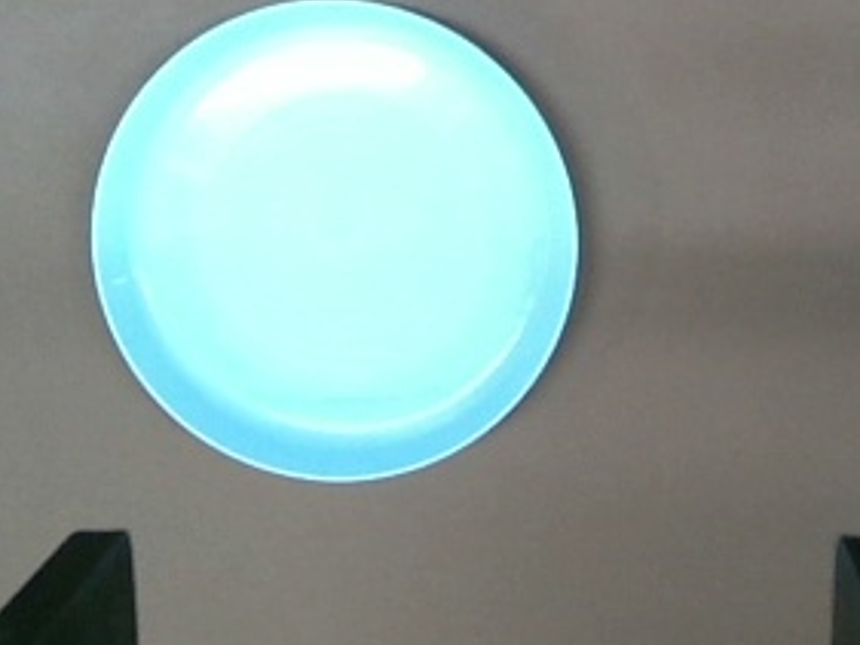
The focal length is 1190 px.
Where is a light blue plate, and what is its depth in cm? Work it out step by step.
Position in the image: (335, 209)
Opposite edges: (93, 239), (576, 239)
Size in pixels = 576 - 93 = 483 px
Actual size ~ 18.4 cm
Distance from the camera = focal length * actual size / size in pixels = 1190 * 18.4 / 483 = 45.3 cm
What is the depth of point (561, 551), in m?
0.477
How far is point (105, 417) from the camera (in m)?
0.475
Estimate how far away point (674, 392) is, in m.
0.470
